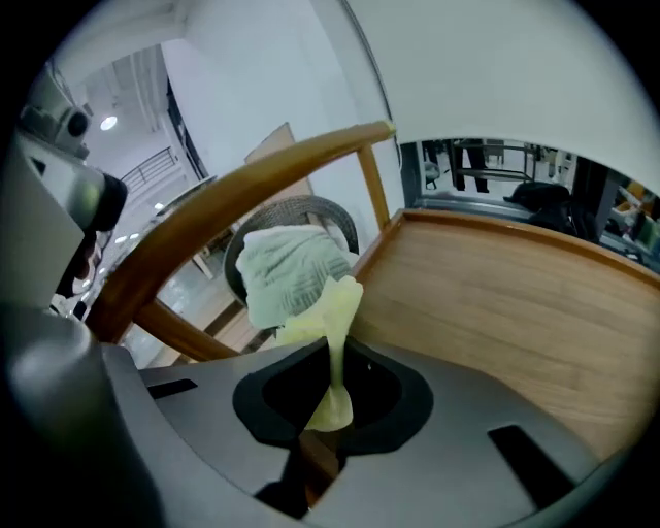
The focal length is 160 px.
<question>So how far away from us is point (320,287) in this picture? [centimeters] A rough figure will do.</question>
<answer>about 41 centimeters</answer>
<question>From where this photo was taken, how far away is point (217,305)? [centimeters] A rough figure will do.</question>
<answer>about 100 centimeters</answer>
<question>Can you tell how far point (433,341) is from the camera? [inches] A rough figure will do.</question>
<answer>about 4 inches</answer>
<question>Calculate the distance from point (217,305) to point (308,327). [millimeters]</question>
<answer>about 1289 millimeters</answer>
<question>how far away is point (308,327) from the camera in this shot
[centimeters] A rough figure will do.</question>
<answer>about 12 centimeters</answer>
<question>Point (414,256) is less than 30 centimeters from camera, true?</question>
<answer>yes</answer>
